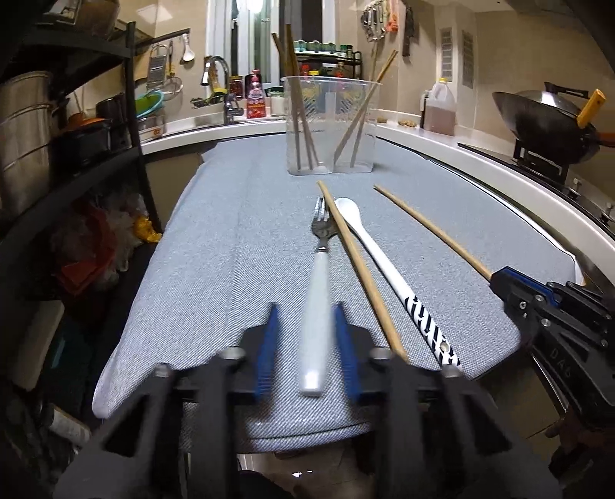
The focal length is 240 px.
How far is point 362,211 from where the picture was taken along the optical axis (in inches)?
9.56

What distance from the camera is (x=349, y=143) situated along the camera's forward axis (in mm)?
342

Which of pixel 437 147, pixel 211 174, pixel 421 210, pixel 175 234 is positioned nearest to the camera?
pixel 175 234

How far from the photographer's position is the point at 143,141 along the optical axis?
873 mm

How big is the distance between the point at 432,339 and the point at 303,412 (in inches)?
3.02

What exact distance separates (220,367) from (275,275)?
90 millimetres

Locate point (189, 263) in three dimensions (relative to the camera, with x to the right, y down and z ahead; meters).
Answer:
(-0.092, 0.011, 0.167)

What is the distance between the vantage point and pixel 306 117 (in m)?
0.304

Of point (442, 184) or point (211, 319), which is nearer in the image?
point (211, 319)

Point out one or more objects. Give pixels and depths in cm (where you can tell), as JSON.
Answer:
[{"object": "grey mat", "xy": [231, 250], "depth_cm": 18.2}, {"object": "striped handle", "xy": [388, 276], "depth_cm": 15.3}, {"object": "oil jug", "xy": [440, 108], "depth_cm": 69.3}, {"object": "white-handled fork", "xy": [316, 303], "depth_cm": 13.1}, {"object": "wok", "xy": [546, 115]}, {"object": "clear two-compartment holder", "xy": [331, 127]}]

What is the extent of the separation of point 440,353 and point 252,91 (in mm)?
1322

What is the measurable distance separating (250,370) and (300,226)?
0.153m

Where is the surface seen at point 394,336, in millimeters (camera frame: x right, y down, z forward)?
(44, 44, 110)

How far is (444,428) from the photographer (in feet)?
0.164

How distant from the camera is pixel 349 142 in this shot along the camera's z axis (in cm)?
34.0

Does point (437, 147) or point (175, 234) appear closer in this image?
point (175, 234)

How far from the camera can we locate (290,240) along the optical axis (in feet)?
0.637

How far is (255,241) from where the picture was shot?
192mm
